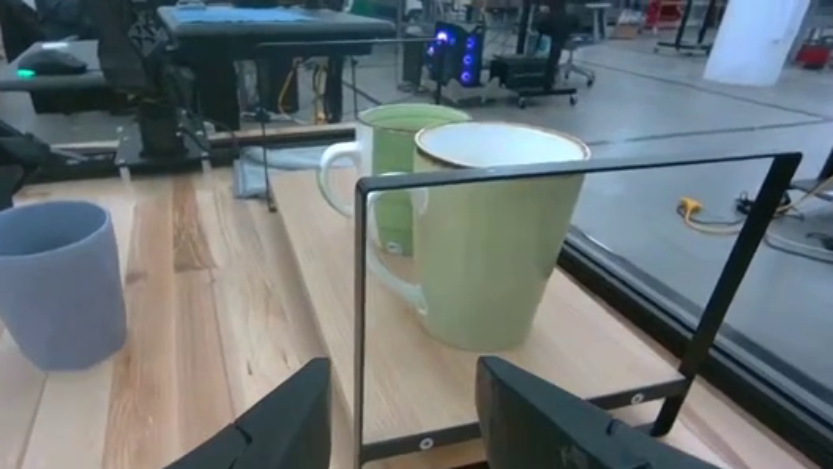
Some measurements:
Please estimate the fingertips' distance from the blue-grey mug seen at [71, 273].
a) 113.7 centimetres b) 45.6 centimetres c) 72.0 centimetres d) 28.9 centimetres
d
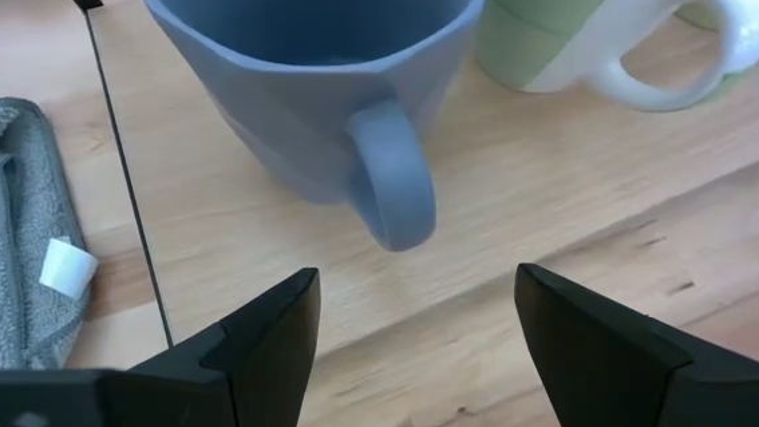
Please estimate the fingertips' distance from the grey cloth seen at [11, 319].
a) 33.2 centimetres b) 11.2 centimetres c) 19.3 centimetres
c
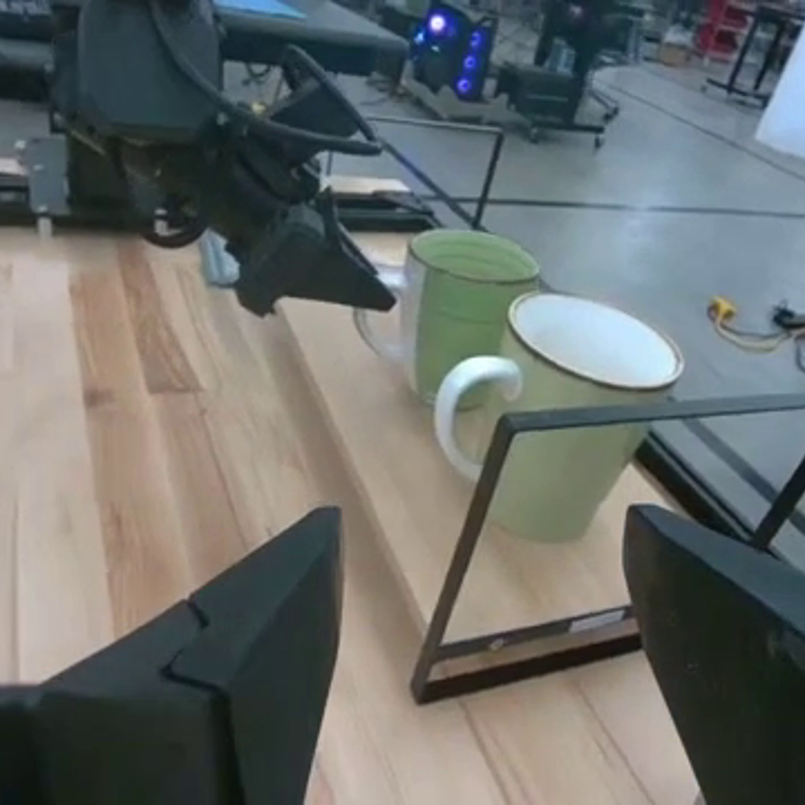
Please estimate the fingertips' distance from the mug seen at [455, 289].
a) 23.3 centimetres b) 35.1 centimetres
b
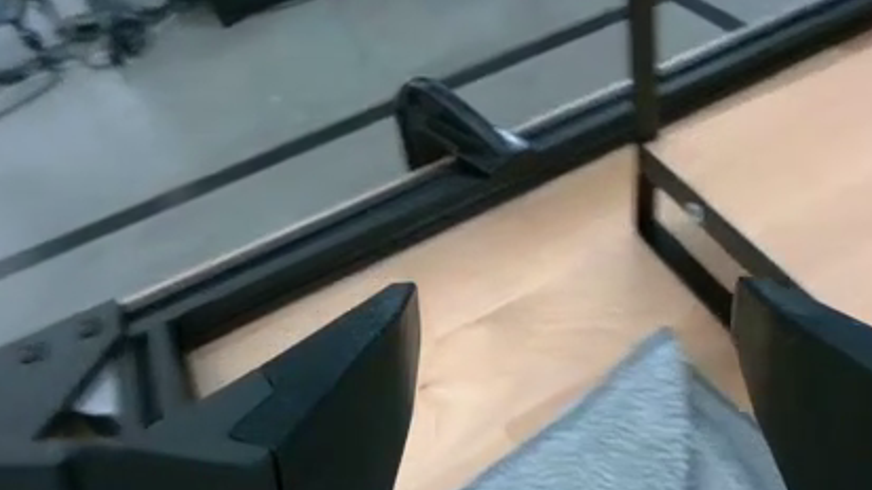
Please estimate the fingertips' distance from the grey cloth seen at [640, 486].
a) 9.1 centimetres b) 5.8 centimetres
a
